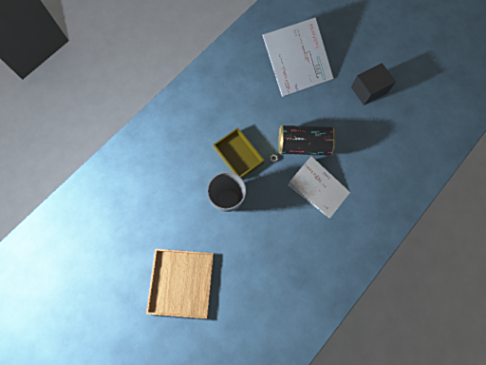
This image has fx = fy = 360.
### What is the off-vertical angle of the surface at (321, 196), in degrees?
75

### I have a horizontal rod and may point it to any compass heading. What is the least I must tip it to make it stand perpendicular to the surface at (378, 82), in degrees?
90

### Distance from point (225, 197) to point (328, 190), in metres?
0.237

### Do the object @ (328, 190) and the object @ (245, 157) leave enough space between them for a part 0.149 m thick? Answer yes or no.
no

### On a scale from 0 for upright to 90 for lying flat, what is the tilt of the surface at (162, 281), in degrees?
90

